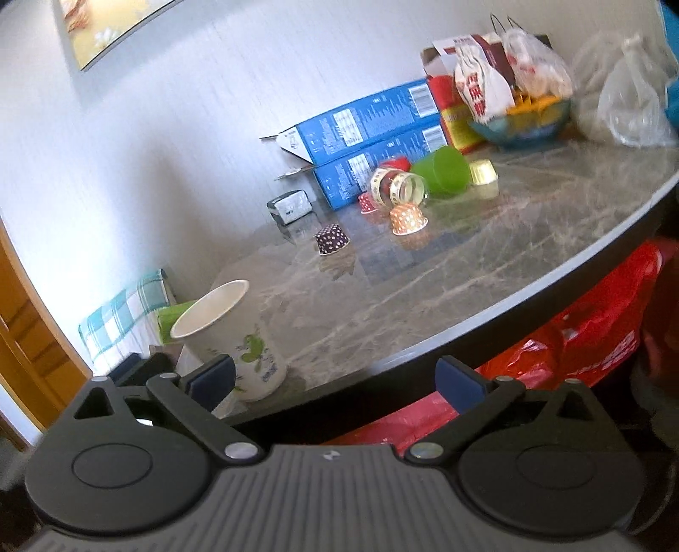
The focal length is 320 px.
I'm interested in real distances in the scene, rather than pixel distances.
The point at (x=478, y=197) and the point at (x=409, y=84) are 0.36 m apart.
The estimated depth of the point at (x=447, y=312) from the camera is 0.22 m.
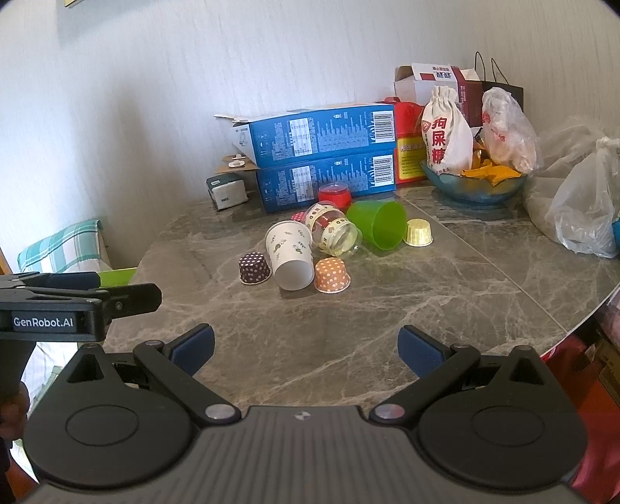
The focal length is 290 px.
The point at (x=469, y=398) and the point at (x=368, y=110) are 0.60 m apart.
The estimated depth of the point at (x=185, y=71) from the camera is 0.63 m.
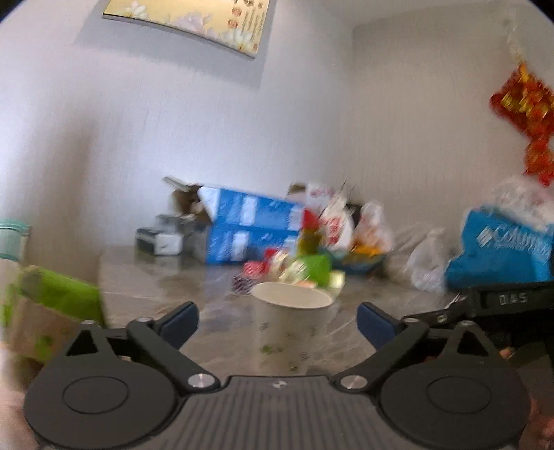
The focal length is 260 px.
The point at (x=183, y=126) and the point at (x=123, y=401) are 0.93 m apart.
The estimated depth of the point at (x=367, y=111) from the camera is 1.23 m.
